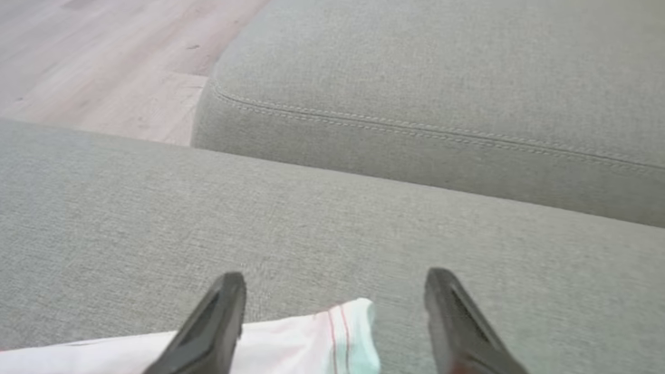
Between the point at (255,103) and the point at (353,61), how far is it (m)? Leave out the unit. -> 0.100
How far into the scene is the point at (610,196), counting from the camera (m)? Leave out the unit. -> 0.368
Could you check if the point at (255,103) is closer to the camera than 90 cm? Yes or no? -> Yes
